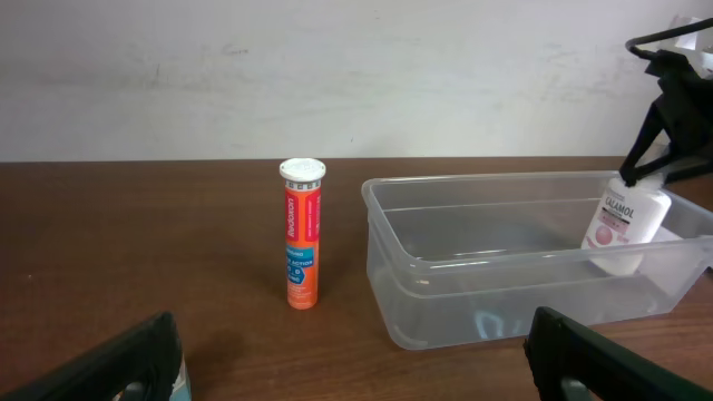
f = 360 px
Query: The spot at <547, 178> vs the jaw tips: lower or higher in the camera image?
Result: Higher.
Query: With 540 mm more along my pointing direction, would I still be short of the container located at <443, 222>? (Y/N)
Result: N.
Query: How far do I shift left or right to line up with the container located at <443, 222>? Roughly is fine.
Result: 90 mm right.
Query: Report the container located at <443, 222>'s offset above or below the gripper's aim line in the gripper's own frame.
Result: 114 mm down.
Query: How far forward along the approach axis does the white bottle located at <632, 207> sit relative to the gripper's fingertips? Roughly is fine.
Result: 252 mm.
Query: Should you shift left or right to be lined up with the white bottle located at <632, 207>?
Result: Right.
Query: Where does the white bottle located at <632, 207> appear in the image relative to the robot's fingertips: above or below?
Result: Above.
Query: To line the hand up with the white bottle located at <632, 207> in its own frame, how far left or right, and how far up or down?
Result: 277 mm right and 92 mm down.
